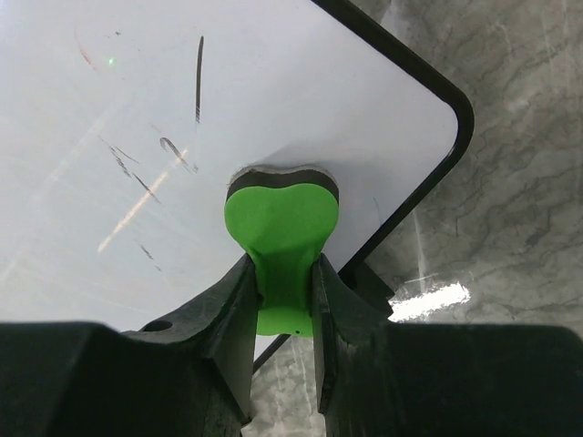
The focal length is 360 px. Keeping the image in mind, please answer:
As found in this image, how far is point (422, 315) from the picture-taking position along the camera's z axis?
0.577 feet

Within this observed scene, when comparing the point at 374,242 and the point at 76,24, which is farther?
the point at 374,242

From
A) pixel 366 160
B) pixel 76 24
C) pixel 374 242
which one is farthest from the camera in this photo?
pixel 374 242

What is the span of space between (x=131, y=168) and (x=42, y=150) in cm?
2.5

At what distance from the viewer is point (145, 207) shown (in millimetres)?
127

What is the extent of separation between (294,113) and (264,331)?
0.084 m

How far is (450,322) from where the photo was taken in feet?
0.561

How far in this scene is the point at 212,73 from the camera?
0.349 ft

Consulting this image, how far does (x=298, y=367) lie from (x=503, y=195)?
0.149 m

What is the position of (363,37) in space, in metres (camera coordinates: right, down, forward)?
(0.019, -0.054, 0.107)

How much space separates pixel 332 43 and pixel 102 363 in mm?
101

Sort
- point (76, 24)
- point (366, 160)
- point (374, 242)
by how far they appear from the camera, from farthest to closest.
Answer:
1. point (374, 242)
2. point (366, 160)
3. point (76, 24)

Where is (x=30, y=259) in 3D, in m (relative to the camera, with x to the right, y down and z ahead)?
(-0.099, 0.016, 0.131)

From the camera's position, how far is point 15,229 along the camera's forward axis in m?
0.121

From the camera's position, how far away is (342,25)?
0.339 feet

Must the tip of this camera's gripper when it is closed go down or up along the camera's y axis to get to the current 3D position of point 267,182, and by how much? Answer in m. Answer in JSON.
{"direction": "up", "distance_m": 0.029}

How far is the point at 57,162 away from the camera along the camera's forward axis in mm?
110

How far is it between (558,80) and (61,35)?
165mm

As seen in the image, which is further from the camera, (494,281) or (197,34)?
(494,281)

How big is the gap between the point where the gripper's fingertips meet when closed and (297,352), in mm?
92

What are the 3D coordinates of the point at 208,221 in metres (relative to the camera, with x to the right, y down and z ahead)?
(-0.033, 0.002, 0.132)

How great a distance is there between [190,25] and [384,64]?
0.059 m

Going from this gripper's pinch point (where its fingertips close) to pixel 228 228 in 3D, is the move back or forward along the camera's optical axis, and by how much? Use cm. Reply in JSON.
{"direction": "back", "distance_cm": 3.2}

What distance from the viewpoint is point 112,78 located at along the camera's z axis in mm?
102

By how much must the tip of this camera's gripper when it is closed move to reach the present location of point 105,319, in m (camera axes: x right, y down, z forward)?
(-0.078, 0.026, 0.004)

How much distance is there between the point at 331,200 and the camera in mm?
111
